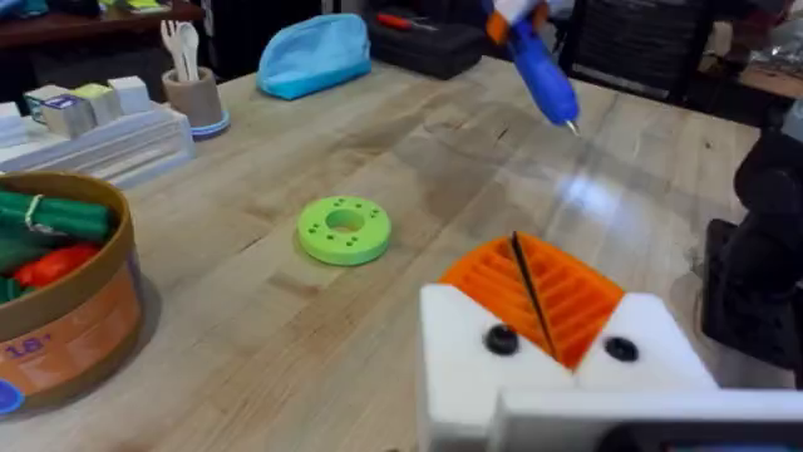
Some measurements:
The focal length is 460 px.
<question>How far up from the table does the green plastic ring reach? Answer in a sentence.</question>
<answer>As it sits, the green plastic ring is 2.0 cm tall.</answer>
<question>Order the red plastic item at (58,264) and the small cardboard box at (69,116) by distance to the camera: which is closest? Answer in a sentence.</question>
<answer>The red plastic item at (58,264) and the small cardboard box at (69,116) differ in depth, and the closer of them is the red plastic item.</answer>
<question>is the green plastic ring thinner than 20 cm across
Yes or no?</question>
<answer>Yes.</answer>
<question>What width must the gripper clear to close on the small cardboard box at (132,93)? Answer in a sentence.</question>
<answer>To fit around the small cardboard box at (132,93), the fingers should spread 3.0 cm.</answer>
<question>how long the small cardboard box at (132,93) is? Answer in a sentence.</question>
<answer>Taking its longest dimension, the small cardboard box at (132,93) measures about 4.2 cm.</answer>
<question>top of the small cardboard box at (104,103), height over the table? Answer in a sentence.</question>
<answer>The top of the small cardboard box at (104,103) is 8.0 cm above the table.</answer>
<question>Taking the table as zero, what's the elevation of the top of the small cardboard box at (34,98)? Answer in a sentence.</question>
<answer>Measured up from the table, the highest point of the small cardboard box at (34,98) is at 8.2 cm.</answer>
